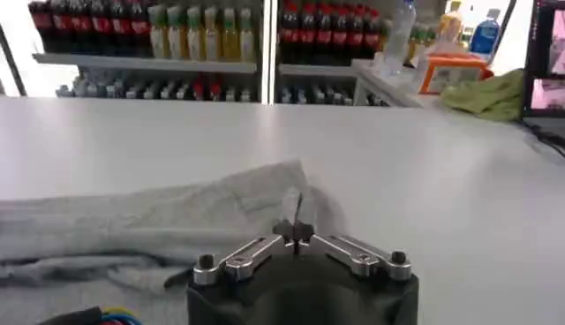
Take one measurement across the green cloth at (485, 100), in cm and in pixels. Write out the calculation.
Physical size: about 8.4 cm
Edge pixels: (481, 81), (490, 119)
Size in the image = sqrt((490 - 481)^2 + (119 - 81)^2) = 39 px
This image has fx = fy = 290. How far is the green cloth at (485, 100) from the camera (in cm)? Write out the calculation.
Depth = focal length * physical size / size in the image = 290 * 8.4 / 39 = 62.5 cm
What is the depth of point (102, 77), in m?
1.393
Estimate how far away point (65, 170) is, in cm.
33.3
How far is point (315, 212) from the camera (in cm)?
29.2
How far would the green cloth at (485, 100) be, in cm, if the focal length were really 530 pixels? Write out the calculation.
Depth = focal length * physical size / size in the image = 530 * 8.4 / 39 = 114.2 cm
